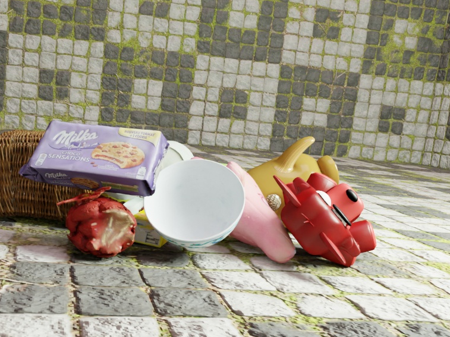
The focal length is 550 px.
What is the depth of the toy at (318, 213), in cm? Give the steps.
Endpoints: (275, 176), (339, 264)
Physical size: about 16.5 cm
Size in the image = sqrt((339 - 275)^2 + (264 - 176)^2) = 109 px
Distance from the camera = focal length * physical size / size in the image = 550 * 16.5 / 109 = 83.3 cm
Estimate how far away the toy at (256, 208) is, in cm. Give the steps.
Endpoints: (226, 164), (290, 259)
Physical size: about 18.2 cm
Size in the image = sqrt((290 - 226)^2 + (259 - 164)^2) = 115 px
Distance from the camera = focal length * physical size / size in the image = 550 * 18.2 / 115 = 87.0 cm
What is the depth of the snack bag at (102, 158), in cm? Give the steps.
Endpoints: (35, 149), (158, 164)
Physical size: about 18.1 cm
Size in the image = sqrt((158 - 35)^2 + (164 - 149)^2) = 124 px
Distance from the camera = focal length * physical size / size in the image = 550 * 18.1 / 124 = 80.3 cm
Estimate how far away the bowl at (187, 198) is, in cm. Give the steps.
Endpoints: (144, 203), (244, 203)
Physical size: about 14.7 cm
Size in the image = 244 - 144 = 100 px
Distance from the camera = focal length * physical size / size in the image = 550 * 14.7 / 100 = 80.8 cm
